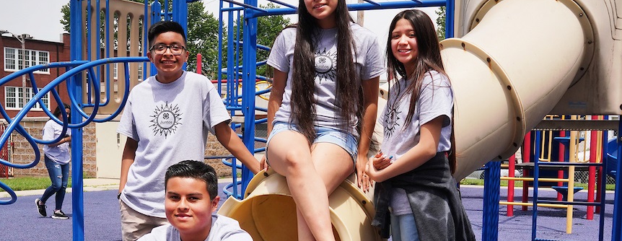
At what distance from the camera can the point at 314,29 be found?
287 centimetres

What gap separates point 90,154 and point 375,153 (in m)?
14.6

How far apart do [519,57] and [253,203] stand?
4.81 feet

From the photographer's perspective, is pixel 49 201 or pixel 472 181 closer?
pixel 49 201

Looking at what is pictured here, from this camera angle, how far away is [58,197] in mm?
8607

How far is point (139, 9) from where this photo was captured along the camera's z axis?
745cm

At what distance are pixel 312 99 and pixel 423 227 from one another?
684mm

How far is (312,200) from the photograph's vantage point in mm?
2463

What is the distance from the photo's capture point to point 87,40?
21.1ft

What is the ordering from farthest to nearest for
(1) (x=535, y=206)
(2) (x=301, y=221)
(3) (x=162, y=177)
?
(1) (x=535, y=206)
(3) (x=162, y=177)
(2) (x=301, y=221)

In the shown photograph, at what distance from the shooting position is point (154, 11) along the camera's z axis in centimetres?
635

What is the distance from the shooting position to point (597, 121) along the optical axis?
4235mm

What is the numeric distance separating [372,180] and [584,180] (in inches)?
625

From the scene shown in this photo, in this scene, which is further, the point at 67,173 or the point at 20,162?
the point at 20,162

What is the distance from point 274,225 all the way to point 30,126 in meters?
15.4

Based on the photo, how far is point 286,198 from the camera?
3.16 metres

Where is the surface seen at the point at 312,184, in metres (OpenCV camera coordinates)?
(0.00, 0.24, 2.48)

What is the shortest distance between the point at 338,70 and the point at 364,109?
211 mm

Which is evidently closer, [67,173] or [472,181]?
[67,173]

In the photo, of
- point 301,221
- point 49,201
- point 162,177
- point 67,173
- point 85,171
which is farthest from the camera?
point 85,171

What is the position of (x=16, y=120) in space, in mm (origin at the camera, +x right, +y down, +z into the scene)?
(-1816, 3, 4106)

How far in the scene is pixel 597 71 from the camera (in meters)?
3.73

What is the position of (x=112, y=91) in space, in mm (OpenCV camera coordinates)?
(-2071, -296, 6922)
